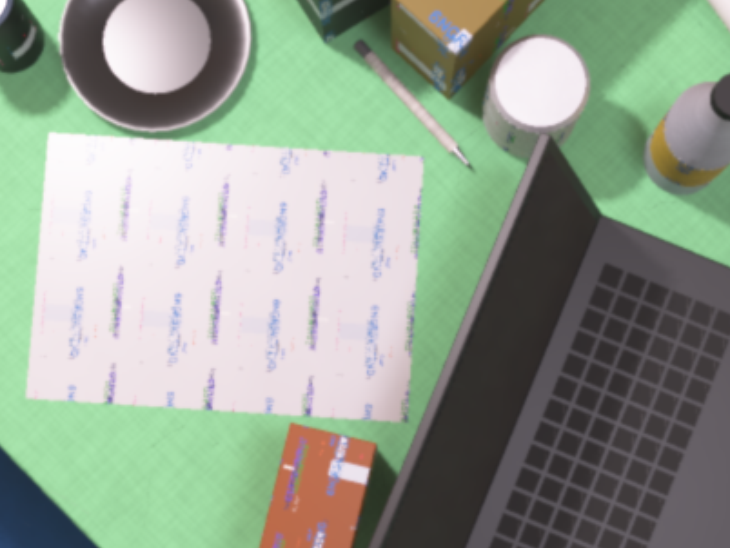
1. depth from camera for the pen at column 409, row 100
In m, please. A rough figure will do. Just the number.
1.4
2. Depth to the plate at column 155, row 37, please. In m, please. A rough figure will do. Just the number.
1.4
3. depth of point column 235, row 332
In m, please. A rough figure will do. Just the number.
1.4
4. Give the 3D distance separating the bottle at column 701, row 135 and the plate at column 155, row 37. In m, please. A rough figure will do. Just the number.
0.4
5. Report the depth value at the bottle at column 701, row 135. In m, please. A rough figure will do. Just the number.
1.3
6. How far does point column 195, row 365 lie from the point of view of this shot in m? A rough figure will do. Just the number.
1.4
